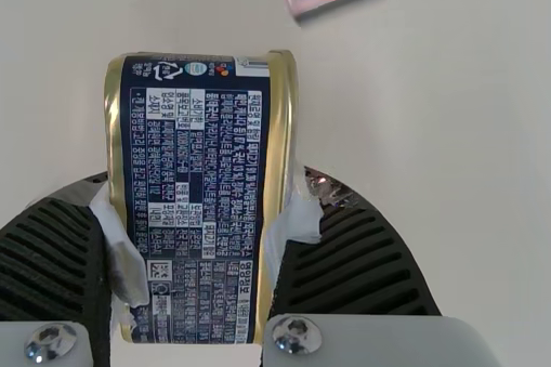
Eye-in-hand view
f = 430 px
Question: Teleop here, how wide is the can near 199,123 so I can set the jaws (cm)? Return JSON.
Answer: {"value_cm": 4.3}

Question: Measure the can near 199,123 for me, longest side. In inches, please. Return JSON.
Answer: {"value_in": 3.0}

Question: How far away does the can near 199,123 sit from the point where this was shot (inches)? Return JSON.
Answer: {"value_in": 3.9}

